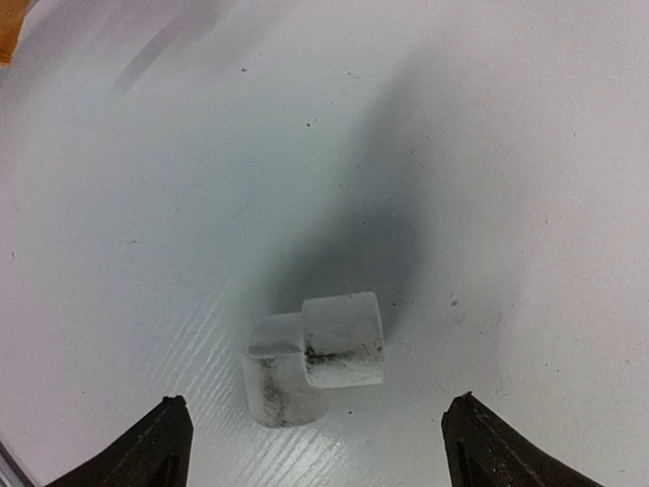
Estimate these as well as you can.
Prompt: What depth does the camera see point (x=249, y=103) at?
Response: about 7.2 inches

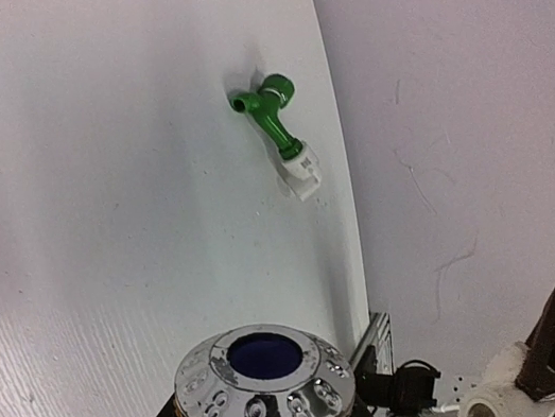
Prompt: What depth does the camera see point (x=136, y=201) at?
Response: about 10.0 inches

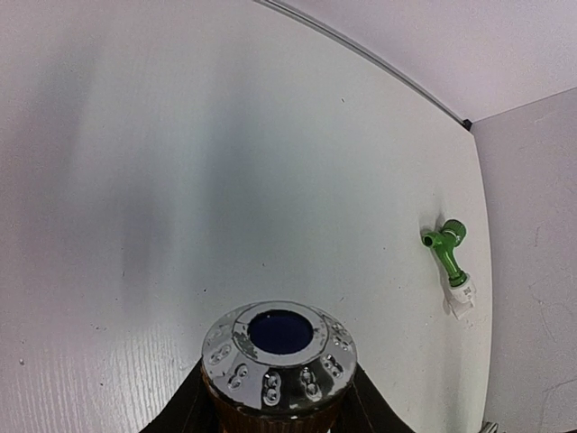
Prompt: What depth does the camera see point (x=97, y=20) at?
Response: about 7.7 inches

